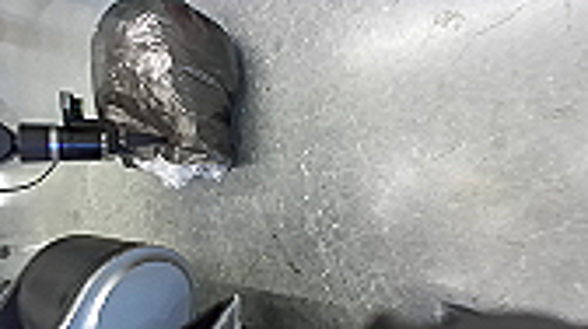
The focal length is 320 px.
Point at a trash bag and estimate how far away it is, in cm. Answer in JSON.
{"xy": [166, 71], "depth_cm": 48.9}
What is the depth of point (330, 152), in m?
0.497
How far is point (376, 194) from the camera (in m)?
0.455
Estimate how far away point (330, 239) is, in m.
0.496
